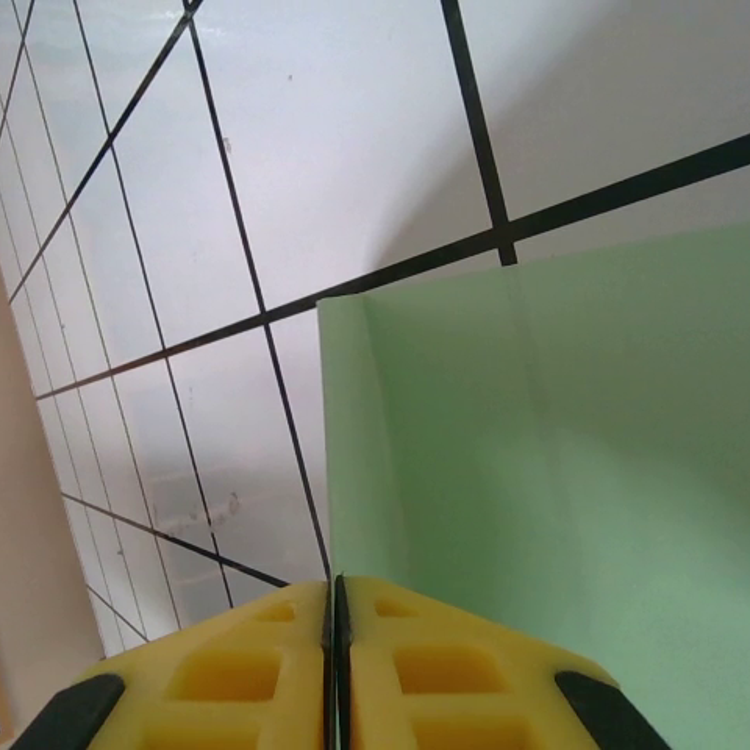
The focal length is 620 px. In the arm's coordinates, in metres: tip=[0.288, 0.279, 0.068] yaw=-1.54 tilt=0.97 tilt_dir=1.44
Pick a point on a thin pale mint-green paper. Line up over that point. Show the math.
Thin pale mint-green paper: at (571, 438)
Where the gripper would land: (558, 501)
Offset right in the picture ≈ 0.000 m
Offset up in the picture ≈ 0.014 m
Picture right, in the arm's axes = (cos(yaw), sin(yaw)) = (cos(-1.54), sin(-1.54)) = (0.031, -1.000)
Picture up, in the arm's axes = (-sin(yaw), cos(yaw)) = (1.000, 0.031)
Move = offset right × picture right + offset up × picture up = 0.000 × (0.031, -1.000) + 0.014 × (1.000, 0.031) = (0.014, 0.000) m
Goal = tip + move = (0.288, 0.279) + (0.014, 0.000) = (0.302, 0.279) m
Length of the move = √(0.014² + 0.000²) = 0.014 m
Lined up before moving (within 0.02 m)? 0.014 < 0.02, so yes
